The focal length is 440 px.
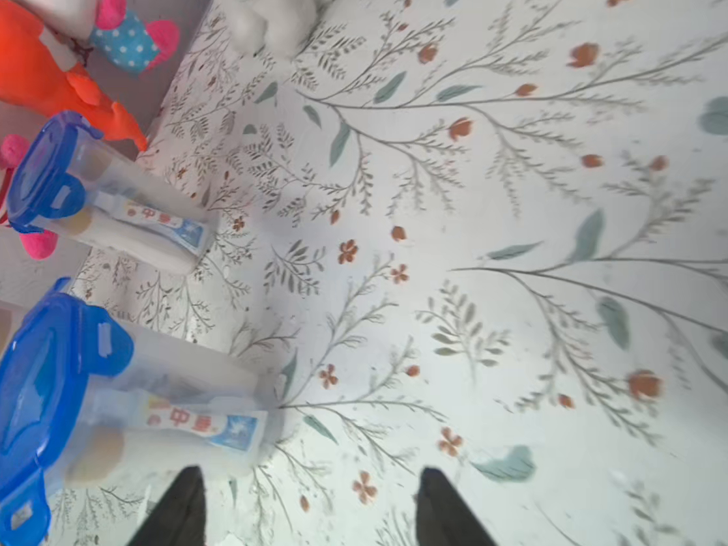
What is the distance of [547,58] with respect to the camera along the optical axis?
273 mm

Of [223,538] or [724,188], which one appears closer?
[724,188]

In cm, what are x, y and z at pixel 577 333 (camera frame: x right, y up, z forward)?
(9.8, -2.6, 22.1)

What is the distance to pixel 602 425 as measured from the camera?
0.676ft

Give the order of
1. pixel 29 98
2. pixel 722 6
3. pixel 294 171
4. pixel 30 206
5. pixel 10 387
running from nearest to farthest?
pixel 10 387
pixel 722 6
pixel 30 206
pixel 294 171
pixel 29 98

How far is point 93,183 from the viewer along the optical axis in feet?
0.979

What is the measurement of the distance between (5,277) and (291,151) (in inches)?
18.49

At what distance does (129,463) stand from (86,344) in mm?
61

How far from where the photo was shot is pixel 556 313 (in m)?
0.228

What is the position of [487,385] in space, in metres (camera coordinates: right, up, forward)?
(0.060, -0.052, 0.234)

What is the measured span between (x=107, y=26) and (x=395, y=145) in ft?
1.327

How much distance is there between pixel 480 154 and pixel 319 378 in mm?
167

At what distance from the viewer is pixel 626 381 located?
20.7cm

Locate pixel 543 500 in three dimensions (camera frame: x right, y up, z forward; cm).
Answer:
(7.6, -9.2, 20.8)

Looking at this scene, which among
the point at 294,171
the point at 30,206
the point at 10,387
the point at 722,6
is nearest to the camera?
the point at 10,387

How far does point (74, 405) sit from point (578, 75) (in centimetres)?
30.1

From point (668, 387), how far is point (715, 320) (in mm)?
32

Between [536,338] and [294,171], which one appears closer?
[536,338]

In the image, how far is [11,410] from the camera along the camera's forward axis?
7.50 inches

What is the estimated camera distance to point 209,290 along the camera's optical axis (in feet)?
1.235

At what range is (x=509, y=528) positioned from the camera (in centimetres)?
21.1

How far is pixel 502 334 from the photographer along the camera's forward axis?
0.238 m

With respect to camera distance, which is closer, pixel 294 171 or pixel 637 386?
pixel 637 386
